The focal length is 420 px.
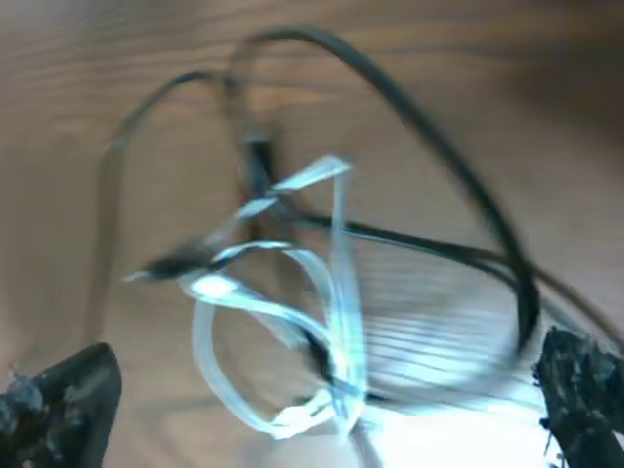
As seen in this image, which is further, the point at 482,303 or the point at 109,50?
the point at 109,50

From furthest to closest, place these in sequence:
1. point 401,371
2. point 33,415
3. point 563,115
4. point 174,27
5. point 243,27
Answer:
point 174,27 → point 243,27 → point 401,371 → point 563,115 → point 33,415

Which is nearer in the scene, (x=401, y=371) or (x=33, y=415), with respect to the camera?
(x=33, y=415)

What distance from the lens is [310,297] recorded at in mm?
240

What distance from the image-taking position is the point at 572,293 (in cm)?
17.7

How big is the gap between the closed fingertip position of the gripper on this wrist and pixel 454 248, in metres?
0.128

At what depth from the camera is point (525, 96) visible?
18.2 centimetres

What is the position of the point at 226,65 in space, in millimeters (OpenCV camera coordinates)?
(-53, -104, 261)

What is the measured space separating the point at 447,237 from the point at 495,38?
0.092 meters

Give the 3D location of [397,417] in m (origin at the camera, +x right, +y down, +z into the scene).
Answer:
(0.044, 0.095, 0.218)

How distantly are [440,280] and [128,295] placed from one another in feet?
0.751

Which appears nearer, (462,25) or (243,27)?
(462,25)

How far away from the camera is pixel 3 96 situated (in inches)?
15.22

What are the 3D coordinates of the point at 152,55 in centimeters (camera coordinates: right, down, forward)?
(-11.0, -12.4, 29.1)

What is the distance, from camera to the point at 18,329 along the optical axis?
0.392 m

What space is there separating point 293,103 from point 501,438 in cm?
20.1

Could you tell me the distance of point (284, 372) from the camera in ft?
0.824

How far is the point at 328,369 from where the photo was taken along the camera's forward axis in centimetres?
23.6

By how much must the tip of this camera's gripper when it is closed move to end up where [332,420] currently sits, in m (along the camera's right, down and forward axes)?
(0.010, 0.070, 0.142)

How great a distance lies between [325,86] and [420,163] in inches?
2.70

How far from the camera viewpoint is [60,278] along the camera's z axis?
1.169 ft

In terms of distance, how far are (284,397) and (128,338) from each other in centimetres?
13.9

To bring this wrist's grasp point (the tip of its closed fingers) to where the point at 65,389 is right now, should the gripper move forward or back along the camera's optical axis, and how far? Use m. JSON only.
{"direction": "back", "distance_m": 0.018}

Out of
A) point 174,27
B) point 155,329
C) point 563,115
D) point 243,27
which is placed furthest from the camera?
point 155,329

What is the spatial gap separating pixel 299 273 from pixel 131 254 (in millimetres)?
143

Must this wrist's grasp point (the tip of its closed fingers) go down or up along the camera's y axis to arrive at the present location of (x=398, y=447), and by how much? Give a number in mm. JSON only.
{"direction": "down", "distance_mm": 77}

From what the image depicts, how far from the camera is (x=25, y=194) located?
1.234 ft
